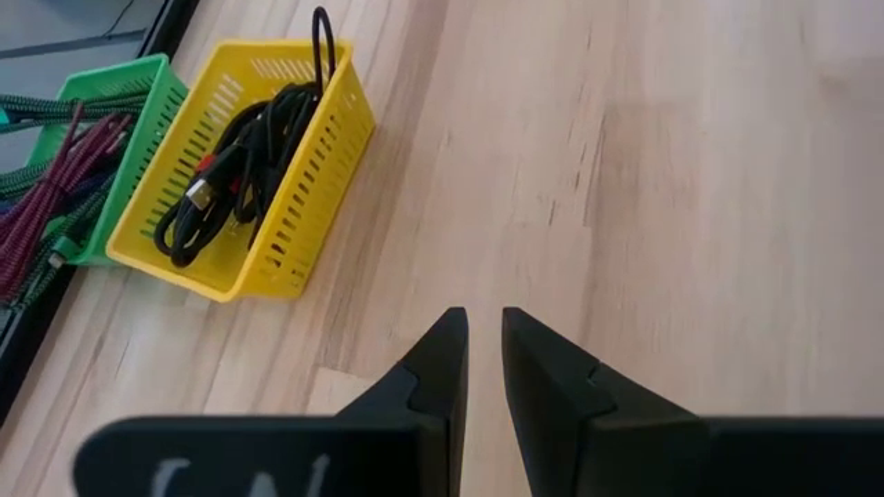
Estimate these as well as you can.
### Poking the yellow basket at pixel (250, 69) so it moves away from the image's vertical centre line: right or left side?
right

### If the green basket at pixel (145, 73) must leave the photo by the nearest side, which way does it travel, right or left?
left

